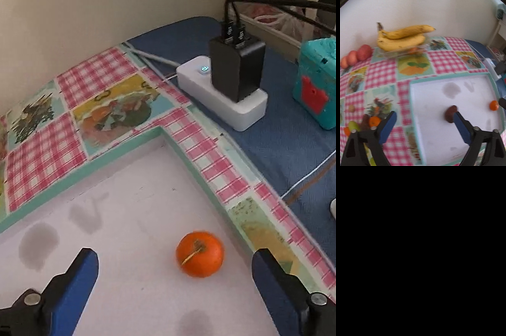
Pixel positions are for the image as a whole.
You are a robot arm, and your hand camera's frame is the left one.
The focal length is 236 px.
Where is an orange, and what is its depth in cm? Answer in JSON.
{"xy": [200, 254], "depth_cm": 16.2}
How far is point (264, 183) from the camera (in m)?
0.214
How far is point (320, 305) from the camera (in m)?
0.062
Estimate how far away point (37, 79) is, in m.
0.351
